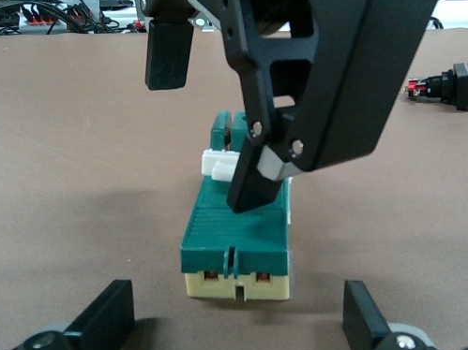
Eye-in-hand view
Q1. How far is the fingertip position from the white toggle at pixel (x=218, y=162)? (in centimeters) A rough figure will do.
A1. 6 cm

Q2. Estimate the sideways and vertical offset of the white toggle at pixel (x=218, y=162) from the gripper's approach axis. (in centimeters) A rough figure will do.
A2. 1 cm to the left; 6 cm up

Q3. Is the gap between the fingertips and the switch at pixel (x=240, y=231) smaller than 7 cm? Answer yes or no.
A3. yes

